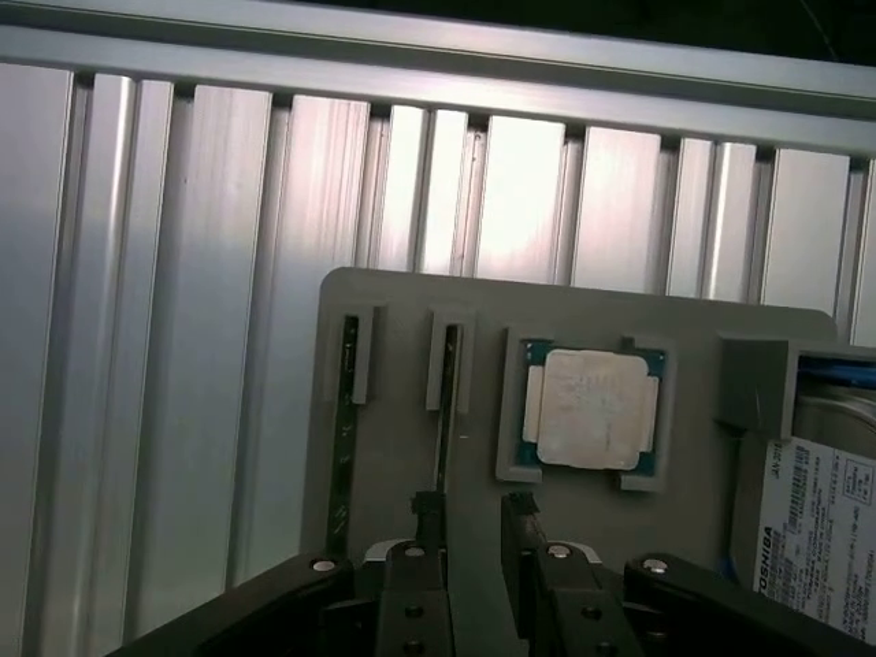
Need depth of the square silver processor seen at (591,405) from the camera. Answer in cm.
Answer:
19.8 cm
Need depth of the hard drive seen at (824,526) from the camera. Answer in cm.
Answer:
15.9 cm
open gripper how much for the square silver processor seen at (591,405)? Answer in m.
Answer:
0.046 m
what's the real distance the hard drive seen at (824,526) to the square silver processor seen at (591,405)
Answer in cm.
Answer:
7.7 cm
